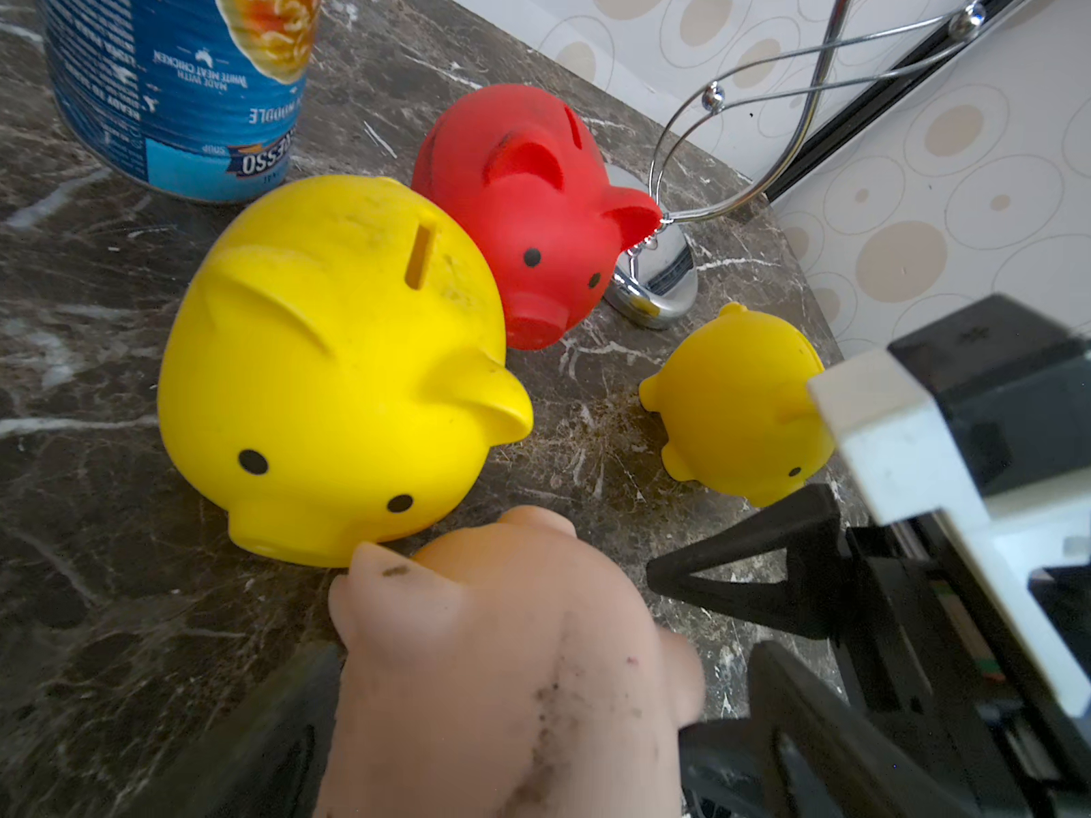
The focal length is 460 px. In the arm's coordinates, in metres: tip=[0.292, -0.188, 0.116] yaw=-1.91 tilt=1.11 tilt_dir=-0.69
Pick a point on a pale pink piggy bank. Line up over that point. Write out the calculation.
Pale pink piggy bank: pixel (500, 673)
Going straight down, the gripper lands at: (495, 671)
Gap right in the picture ≈ 0.002 m
Gap up in the picture ≈ 0.000 m
Picture right, in the arm's axes = (cos(yaw), sin(yaw)) = (cos(-1.91), sin(-1.91)) = (-0.333, -0.943)
Picture up, in the arm's axes = (-sin(yaw), cos(yaw)) = (0.943, -0.333)
Move = gap right · picture right + gap up · picture up = 0.002 · (-0.333, -0.943) + 0.000 · (0.943, -0.333) = (-0.001, -0.002) m
Target = tip + move = (0.292, -0.188) + (-0.001, -0.002) = (0.291, -0.190) m
Length of the move = √((-0.001)² + (-0.002)²) = 0.002 m
Already lined up (within 0.02 m)? 0.002 < 0.02, so yes
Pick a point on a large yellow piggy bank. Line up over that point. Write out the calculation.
Large yellow piggy bank: pixel (329, 369)
Going straight down, the gripper lands at: (495, 671)
Gap right in the picture ≈ -0.051 m
Gap up in the picture ≈ 0.060 m
Picture right, in the arm's axes = (cos(yaw), sin(yaw)) = (cos(-1.91), sin(-1.91)) = (-0.333, -0.943)
Picture up, in the arm's axes = (-sin(yaw), cos(yaw)) = (0.943, -0.333)
Move = gap right · picture right + gap up · picture up = -0.051 · (-0.333, -0.943) + 0.060 · (0.943, -0.333) = (0.074, 0.028) m
Target = tip + move = (0.292, -0.188) + (0.074, 0.028) = (0.366, -0.160) m
Length of the move = √(0.074² + 0.028²) = 0.079 m
Already lined up (within 0.02 m)? 0.079 ≥ 0.02, so no
